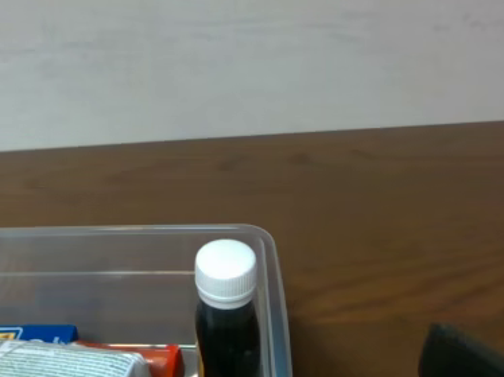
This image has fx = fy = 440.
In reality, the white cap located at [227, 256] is 3 centimeters wide.
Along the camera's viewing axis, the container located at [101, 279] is 28 centimeters out.
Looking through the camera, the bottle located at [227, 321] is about 20 centimeters away.
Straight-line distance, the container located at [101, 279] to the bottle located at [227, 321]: 11 centimeters.
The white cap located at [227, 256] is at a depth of 20 centimeters.
